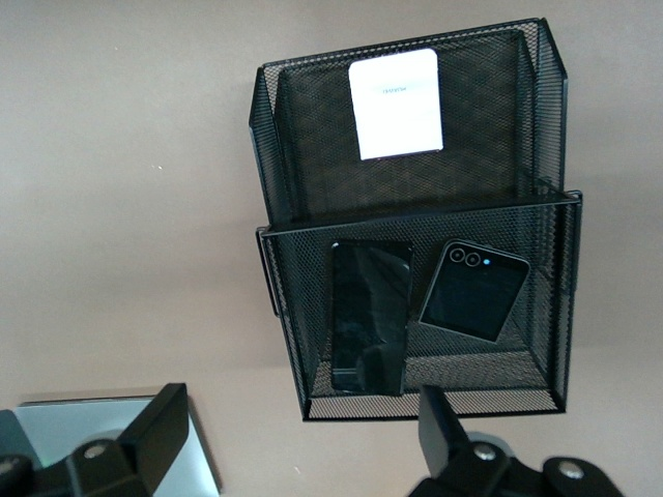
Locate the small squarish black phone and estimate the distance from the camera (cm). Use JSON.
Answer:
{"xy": [473, 292], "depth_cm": 33.6}

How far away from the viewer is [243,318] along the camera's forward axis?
0.54 meters

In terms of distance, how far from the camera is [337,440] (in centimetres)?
59.7

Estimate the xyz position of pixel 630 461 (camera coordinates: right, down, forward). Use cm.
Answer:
(40.4, 28.8, 54.3)

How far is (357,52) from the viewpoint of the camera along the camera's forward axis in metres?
0.36

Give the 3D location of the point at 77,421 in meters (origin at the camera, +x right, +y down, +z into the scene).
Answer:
(-0.411, 0.275, 0.634)

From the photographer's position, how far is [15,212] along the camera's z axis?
52.9 centimetres

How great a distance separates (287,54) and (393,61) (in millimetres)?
140

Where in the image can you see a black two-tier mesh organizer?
(414, 223)

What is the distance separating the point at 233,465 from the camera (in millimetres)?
642

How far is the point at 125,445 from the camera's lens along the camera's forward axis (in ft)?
0.37

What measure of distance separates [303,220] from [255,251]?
0.265 ft

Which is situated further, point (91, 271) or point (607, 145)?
point (91, 271)

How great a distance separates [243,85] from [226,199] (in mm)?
132

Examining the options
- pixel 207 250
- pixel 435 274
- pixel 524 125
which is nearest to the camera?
pixel 435 274

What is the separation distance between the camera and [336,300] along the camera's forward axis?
36.7cm

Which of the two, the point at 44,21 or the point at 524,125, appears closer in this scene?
the point at 524,125

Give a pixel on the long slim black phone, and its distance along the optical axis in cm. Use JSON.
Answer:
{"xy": [369, 316], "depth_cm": 36.6}

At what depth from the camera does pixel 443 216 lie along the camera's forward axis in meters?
0.33

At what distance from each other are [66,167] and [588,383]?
718 mm

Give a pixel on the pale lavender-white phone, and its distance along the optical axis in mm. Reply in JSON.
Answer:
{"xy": [396, 103], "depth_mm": 345}
